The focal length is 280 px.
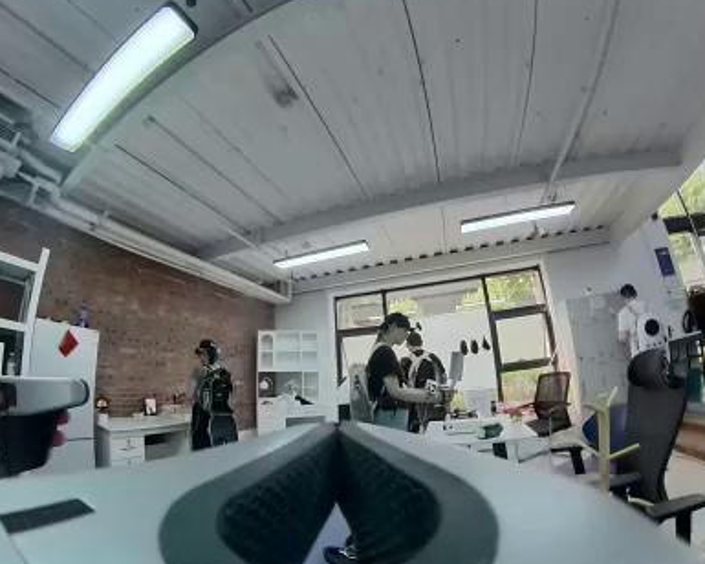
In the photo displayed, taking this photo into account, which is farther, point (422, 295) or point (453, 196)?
point (422, 295)

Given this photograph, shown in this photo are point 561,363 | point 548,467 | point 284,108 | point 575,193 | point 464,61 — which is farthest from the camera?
point 561,363

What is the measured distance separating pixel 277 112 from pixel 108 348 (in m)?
2.848

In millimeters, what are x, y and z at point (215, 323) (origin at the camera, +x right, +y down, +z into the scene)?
(-2064, 613, 3876)

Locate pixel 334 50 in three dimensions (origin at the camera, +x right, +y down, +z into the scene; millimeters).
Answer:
(-95, -1364, 1369)

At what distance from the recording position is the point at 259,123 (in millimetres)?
1840

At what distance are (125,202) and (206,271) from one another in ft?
4.541

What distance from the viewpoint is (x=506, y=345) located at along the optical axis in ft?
13.655

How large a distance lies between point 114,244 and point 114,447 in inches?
80.80

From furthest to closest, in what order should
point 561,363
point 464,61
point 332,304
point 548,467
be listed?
point 332,304, point 561,363, point 548,467, point 464,61

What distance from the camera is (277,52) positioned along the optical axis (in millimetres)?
1341

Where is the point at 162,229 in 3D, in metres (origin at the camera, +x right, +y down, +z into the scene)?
(-2.383, -0.674, 3.045)

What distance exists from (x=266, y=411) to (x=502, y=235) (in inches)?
172.54

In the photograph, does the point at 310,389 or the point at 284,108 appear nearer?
the point at 284,108

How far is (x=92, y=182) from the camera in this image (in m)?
2.024

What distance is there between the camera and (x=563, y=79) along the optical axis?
1.456 meters

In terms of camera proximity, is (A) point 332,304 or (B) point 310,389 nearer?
(B) point 310,389

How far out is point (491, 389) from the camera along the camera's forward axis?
378.6 centimetres

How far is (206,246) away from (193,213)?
2.859 ft

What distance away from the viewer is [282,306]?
5347 mm

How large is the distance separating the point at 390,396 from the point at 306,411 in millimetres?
2665

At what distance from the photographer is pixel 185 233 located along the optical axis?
3231mm

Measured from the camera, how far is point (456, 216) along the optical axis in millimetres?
3317
